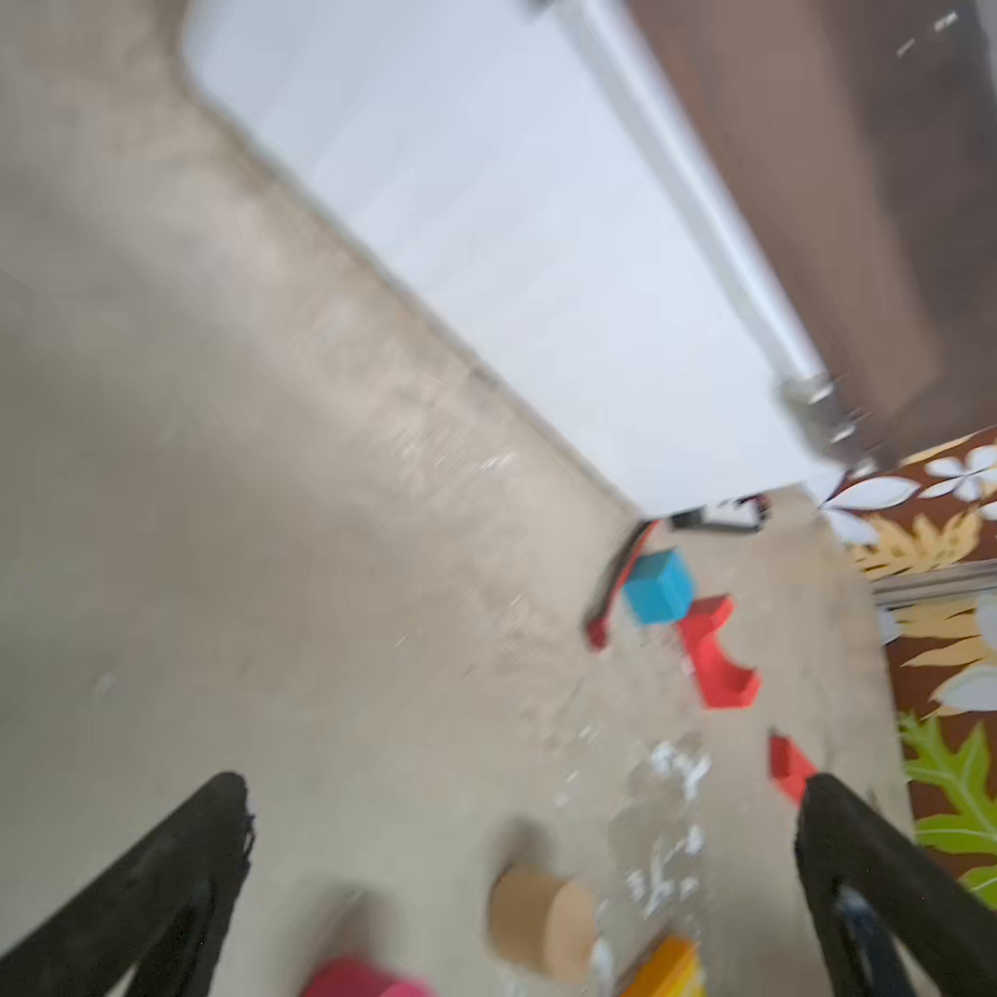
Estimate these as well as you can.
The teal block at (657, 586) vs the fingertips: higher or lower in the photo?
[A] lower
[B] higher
[B]

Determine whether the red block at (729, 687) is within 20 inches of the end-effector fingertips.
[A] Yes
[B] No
[A]

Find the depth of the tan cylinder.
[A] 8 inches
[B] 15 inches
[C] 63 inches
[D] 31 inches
[A]

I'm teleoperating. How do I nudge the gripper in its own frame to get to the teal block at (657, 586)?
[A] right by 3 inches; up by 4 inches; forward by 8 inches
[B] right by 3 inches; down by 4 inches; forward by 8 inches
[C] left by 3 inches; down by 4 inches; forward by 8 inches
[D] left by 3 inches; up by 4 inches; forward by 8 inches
[B]

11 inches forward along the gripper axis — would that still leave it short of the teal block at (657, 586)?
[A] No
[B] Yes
[A]

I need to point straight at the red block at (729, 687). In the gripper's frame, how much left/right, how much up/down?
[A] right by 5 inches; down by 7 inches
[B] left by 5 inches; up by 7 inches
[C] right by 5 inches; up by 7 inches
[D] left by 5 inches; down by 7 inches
[A]

